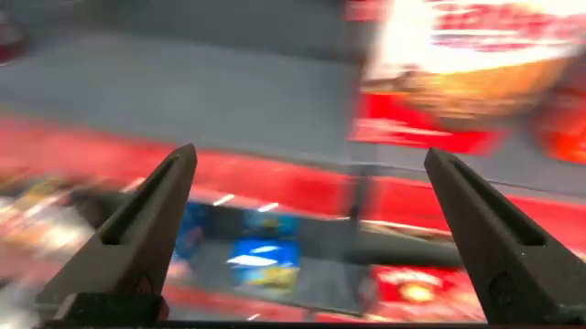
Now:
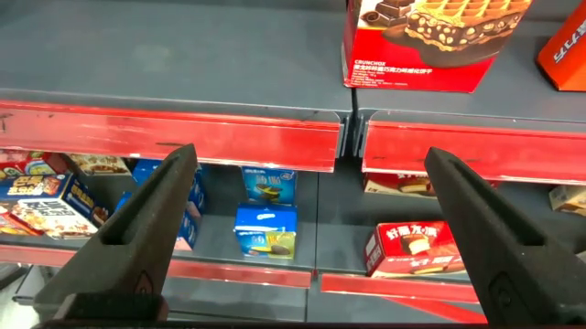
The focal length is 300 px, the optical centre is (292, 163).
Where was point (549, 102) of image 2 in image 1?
[552, 171]
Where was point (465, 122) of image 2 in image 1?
hidden
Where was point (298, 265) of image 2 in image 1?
[294, 301]
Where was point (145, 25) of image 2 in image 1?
[169, 61]
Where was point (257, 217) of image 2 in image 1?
[255, 250]
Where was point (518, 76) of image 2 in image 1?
[522, 142]
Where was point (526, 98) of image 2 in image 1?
[529, 165]
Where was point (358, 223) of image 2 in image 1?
[358, 263]
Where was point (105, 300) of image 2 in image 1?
on the gripper
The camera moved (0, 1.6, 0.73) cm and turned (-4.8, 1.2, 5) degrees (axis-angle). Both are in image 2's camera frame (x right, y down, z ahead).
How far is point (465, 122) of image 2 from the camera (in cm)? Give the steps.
Match in image 1: hidden, so can't triangulate
Depth ≈ 21.4 cm
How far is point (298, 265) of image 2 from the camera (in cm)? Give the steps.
Match in image 1: (294, 301)
Lens distortion: small
Corrected for the turn = (294, 301) rotated by (4.8, -1.2, -5) degrees = (298, 271)
Shift in y = 271 − 265 = 6 px, too small to triangulate
Depth ≈ 55.3 cm
